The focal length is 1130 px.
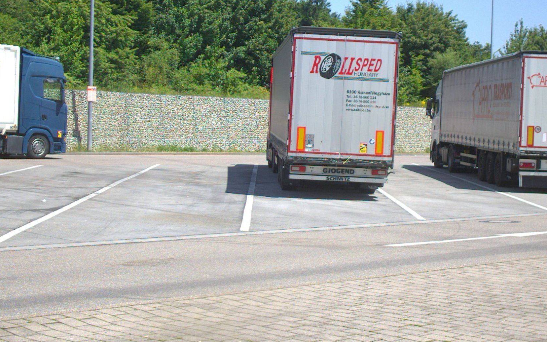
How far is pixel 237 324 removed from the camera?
27.7ft

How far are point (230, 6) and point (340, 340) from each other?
51738mm

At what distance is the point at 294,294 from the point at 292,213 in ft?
41.6

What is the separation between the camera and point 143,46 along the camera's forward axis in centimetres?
5566

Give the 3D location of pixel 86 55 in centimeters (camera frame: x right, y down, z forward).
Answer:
(-851, -519, 5127)

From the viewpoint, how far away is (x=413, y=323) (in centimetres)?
879

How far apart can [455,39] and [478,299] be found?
62.2 meters

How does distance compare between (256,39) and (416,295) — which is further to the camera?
(256,39)

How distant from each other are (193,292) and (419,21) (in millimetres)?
63298

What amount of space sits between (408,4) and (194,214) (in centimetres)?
5412

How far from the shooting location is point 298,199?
26151 mm

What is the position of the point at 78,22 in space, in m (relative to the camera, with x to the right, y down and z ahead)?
(-8.88, -6.68, 51.38)

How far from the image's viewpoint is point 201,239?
17596 millimetres

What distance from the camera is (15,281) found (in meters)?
11.8

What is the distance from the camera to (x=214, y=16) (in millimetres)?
57536

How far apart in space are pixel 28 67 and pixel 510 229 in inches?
971

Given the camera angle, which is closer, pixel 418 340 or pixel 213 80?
pixel 418 340

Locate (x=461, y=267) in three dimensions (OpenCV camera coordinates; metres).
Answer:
(2.23, 1.14, 13.43)

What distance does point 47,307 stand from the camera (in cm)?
982

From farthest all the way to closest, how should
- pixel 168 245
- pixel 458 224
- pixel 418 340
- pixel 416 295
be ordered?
1. pixel 458 224
2. pixel 168 245
3. pixel 416 295
4. pixel 418 340

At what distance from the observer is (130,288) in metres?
11.2

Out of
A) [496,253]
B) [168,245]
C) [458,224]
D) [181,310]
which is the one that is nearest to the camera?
[181,310]

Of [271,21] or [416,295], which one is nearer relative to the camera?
[416,295]
